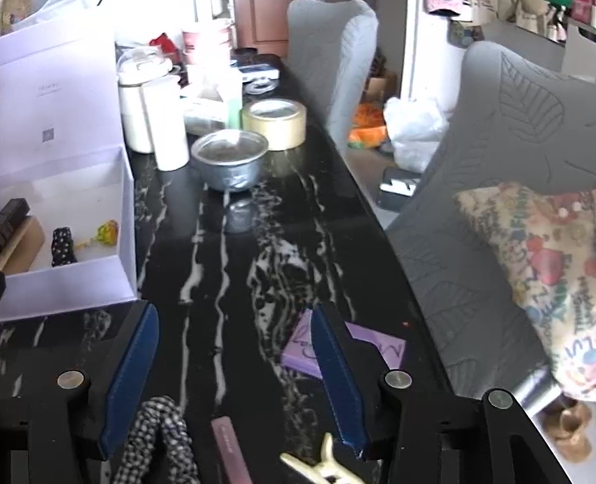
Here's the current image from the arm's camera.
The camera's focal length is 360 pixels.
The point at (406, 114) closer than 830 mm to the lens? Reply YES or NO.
NO
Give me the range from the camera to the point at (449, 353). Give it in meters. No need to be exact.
around 0.43 m
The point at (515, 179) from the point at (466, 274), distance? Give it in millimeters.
around 140 mm
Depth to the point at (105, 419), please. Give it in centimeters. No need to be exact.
around 6 cm
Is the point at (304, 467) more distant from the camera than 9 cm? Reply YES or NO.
YES
